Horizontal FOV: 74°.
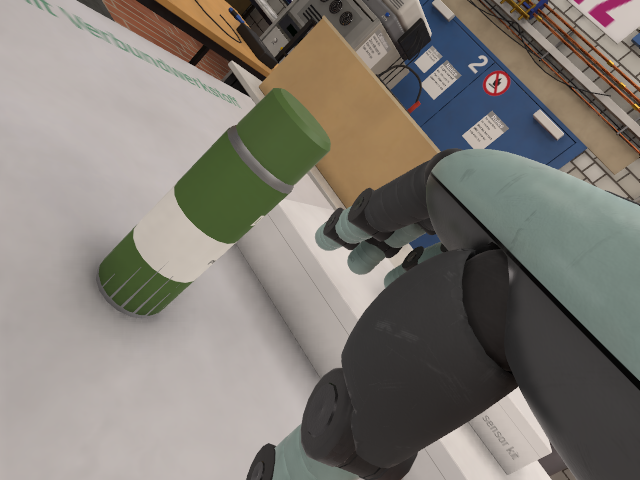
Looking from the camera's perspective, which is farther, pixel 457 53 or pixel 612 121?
pixel 457 53

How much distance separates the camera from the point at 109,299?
343 mm

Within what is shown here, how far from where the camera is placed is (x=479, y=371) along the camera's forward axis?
0.07m

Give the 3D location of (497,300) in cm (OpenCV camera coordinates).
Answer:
(3.0, 1.0, 7.1)

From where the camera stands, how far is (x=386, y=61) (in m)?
3.25

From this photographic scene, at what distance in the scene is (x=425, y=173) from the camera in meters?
0.13

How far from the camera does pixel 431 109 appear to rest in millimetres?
4079

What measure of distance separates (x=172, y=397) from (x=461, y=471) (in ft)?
1.02

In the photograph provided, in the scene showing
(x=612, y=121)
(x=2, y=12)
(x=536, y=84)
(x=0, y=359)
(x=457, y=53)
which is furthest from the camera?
(x=457, y=53)

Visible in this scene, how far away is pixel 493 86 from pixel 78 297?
4189mm

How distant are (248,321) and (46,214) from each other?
22.4 centimetres

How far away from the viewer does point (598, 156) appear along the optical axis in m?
3.48

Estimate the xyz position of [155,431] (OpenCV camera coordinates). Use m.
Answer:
(-0.118, 0.137, 0.304)

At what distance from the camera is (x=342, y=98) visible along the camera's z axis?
4.142ft

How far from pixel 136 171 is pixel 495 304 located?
50.5 cm

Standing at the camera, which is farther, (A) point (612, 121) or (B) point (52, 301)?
(A) point (612, 121)

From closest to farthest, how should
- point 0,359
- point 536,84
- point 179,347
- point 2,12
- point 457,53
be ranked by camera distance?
point 0,359, point 179,347, point 2,12, point 536,84, point 457,53

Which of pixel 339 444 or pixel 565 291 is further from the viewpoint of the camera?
pixel 339 444

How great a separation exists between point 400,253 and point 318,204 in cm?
51.7

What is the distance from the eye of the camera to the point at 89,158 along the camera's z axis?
0.45 meters

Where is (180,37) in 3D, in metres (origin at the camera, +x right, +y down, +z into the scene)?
(-1.333, -1.934, 4.059)

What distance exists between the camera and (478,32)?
3935mm

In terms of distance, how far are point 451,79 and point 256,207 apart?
13.756 feet
